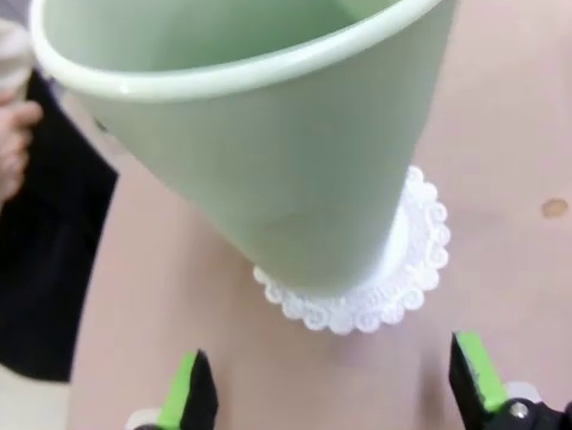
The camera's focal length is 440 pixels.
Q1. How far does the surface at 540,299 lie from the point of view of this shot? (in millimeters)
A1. Roughly 182 mm.

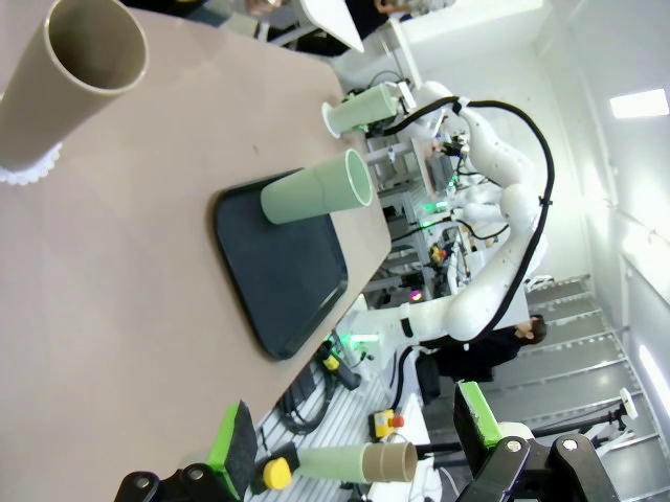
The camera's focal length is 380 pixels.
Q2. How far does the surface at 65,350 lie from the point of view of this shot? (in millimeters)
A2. Roughly 268 mm.

